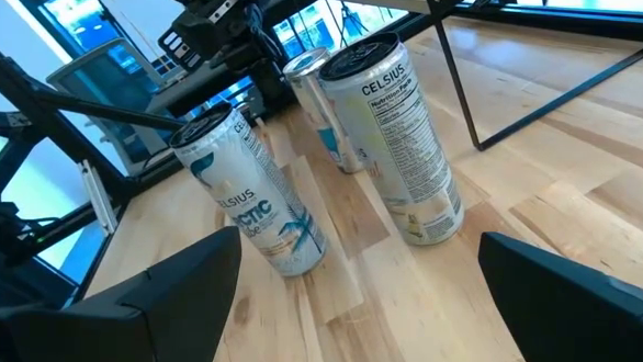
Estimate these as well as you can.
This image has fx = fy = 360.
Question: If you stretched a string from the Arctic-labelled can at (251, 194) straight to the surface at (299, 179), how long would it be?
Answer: roughly 19.8 centimetres

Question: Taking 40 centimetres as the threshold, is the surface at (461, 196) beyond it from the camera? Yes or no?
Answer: no

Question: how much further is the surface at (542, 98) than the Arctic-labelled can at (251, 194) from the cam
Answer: roughly 8.3 centimetres

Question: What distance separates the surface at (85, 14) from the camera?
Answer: roughly 256.7 centimetres

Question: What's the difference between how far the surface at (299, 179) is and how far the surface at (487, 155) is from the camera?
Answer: roughly 13.6 centimetres

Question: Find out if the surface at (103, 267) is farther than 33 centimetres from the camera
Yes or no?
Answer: yes

